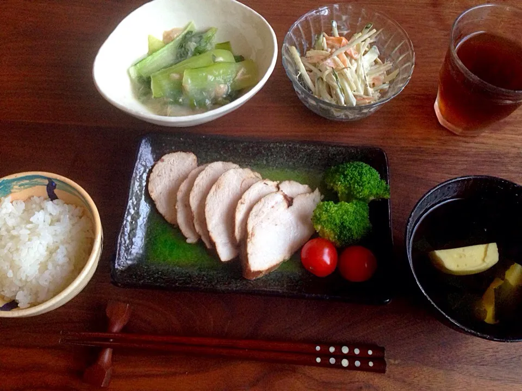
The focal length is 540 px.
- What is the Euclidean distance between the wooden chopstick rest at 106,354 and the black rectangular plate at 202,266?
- 8.9 cm.
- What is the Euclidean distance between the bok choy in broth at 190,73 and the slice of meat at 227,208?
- 11.1 cm.
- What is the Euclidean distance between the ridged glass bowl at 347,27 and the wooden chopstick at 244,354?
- 29.4 cm.
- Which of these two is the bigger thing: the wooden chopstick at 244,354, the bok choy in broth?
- The wooden chopstick.
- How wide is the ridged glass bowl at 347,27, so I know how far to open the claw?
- 11.4 cm.
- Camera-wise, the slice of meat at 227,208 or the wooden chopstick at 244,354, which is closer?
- The wooden chopstick.
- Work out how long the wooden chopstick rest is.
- 5.8 cm.
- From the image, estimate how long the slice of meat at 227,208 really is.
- 7.0 cm.
